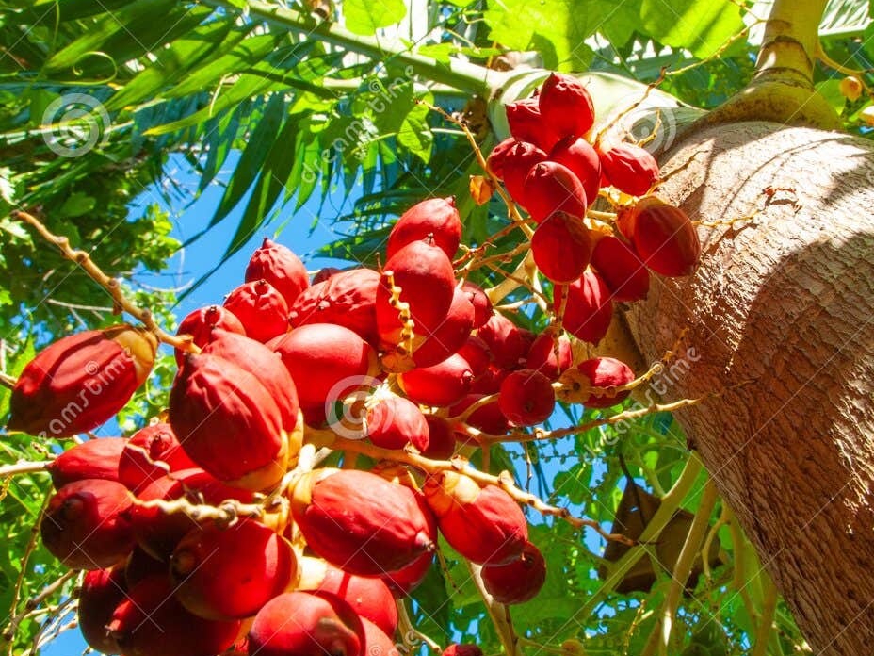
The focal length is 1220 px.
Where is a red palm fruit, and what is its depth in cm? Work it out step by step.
Location: (362, 520)
Opposite edges: (292, 497), (433, 545)
Apparent size = sqrt((433 - 292)**2 + (545 - 497)**2) = 149 px
Actual size ~ 3.8 cm
Depth = focal length * actual size / apparent size = 1220 * 3.8 / 149 = 31.1 cm
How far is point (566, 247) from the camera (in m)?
0.403
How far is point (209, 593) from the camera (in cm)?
29.6
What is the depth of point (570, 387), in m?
0.402
